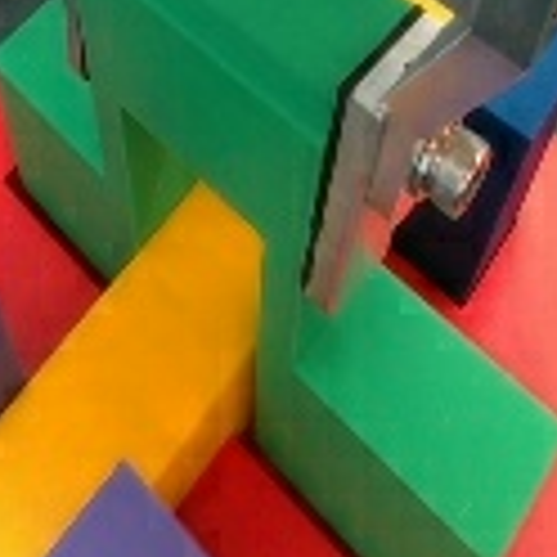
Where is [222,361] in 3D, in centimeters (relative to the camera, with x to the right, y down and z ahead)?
(-1.4, 1.6, 17.7)

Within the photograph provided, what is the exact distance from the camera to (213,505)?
0.621 feet

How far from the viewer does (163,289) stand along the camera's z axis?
7.23 inches

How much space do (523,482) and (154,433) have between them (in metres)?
0.082

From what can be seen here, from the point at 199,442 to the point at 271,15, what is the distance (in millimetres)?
84

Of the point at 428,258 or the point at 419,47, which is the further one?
the point at 428,258

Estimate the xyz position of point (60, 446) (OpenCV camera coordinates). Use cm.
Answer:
(-5.2, 3.1, 16.4)

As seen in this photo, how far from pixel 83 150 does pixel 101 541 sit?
0.092 m

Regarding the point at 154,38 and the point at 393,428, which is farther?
the point at 393,428

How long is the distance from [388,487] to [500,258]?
8.7cm

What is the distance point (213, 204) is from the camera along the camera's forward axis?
19.6cm

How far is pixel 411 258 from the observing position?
223mm

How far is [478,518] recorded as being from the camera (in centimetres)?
15.5

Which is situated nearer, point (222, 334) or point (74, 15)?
point (74, 15)

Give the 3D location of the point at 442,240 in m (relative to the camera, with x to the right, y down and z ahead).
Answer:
(0.046, -0.008, 0.209)

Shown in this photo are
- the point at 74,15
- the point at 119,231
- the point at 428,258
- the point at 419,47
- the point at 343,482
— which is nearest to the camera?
the point at 419,47

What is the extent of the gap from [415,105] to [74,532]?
8.2 centimetres

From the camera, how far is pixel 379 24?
131mm

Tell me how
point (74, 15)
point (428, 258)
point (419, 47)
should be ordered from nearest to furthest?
point (419, 47)
point (74, 15)
point (428, 258)

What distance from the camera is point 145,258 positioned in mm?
187

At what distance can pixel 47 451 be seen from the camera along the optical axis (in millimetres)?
163

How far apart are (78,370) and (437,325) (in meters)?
0.088

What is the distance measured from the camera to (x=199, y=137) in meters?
0.143
